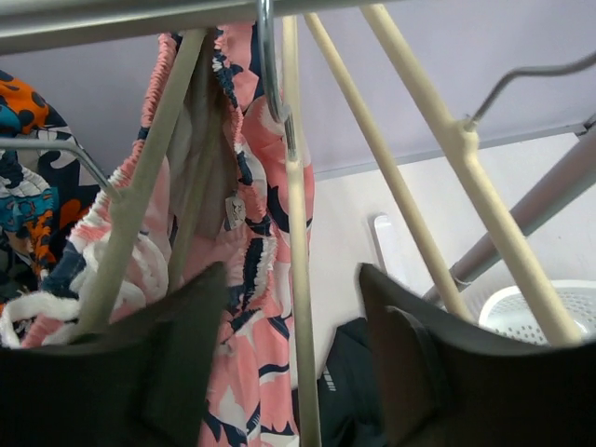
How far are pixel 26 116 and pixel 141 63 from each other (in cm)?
20.3

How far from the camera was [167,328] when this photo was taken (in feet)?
0.265

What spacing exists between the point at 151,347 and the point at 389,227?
583mm

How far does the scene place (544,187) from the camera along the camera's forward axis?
201 mm

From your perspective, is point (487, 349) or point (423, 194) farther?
point (423, 194)

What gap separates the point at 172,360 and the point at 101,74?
0.458 m

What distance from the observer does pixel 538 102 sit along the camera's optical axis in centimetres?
67.3

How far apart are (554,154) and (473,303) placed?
382 millimetres

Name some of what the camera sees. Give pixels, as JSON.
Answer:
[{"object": "bare cream hanger", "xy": [296, 233]}]

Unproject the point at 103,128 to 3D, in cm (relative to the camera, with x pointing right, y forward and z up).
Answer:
(-27.3, 50.2, 13.7)

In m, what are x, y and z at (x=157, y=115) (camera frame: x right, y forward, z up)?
(-0.057, 0.146, 0.045)

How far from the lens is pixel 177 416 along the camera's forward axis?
3.32 inches

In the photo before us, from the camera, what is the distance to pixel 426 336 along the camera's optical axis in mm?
76

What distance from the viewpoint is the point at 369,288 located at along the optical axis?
0.417ft

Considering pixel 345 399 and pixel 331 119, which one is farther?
pixel 331 119

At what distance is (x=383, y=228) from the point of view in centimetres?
62.1

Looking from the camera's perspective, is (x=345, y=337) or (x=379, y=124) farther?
(x=379, y=124)

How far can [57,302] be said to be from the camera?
119mm
